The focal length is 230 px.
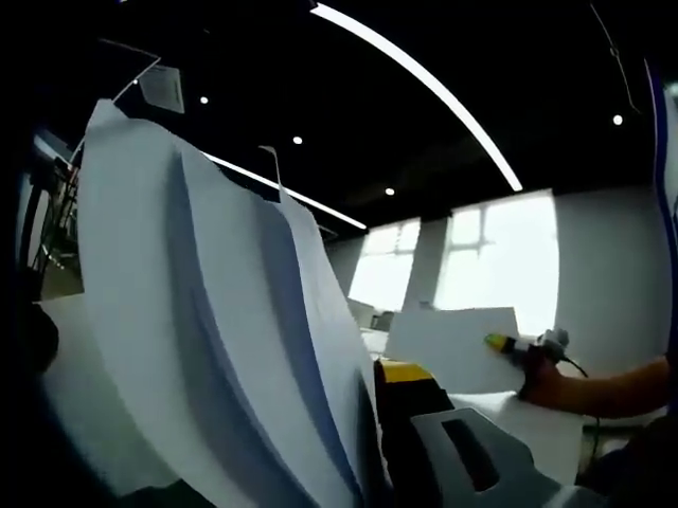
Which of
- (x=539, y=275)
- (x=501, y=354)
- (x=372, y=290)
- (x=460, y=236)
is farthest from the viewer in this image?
(x=372, y=290)

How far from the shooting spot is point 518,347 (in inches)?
12.41

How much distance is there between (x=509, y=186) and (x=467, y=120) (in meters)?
1.505

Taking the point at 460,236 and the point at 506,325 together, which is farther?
the point at 460,236

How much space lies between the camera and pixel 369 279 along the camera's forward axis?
4522 mm

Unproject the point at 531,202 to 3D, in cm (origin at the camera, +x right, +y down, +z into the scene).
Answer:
(220.8, -67.7, 217.3)

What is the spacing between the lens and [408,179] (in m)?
3.148

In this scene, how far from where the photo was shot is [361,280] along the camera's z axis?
4722 millimetres

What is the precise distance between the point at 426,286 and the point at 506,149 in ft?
7.265

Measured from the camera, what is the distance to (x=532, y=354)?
29.3 cm

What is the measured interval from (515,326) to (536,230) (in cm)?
248.6

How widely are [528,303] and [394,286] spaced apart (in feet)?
7.605

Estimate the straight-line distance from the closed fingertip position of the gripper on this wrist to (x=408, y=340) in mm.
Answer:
346

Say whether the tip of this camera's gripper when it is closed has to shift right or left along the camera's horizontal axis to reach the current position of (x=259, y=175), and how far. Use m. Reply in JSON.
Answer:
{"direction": "left", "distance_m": 1.836}

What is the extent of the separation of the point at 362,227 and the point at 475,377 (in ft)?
15.148

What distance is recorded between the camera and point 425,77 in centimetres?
125.6

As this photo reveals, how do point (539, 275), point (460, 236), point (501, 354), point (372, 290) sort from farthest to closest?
point (372, 290) → point (460, 236) → point (539, 275) → point (501, 354)

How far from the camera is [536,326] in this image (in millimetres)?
1705

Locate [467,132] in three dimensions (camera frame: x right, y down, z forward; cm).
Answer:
(120.9, -136.1, 199.4)

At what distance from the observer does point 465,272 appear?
275.9cm

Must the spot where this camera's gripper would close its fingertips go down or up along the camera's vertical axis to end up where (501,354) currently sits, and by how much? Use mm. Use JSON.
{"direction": "down", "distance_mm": 141}

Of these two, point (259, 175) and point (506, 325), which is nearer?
point (506, 325)

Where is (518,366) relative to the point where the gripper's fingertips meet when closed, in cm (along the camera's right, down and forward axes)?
(30.8, 16.2, 18.2)

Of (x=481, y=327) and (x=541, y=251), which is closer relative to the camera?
(x=481, y=327)

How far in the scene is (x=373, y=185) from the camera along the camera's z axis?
3.564 metres

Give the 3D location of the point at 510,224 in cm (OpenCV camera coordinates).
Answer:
(193.9, -39.3, 237.2)

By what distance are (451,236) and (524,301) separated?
153.7 centimetres
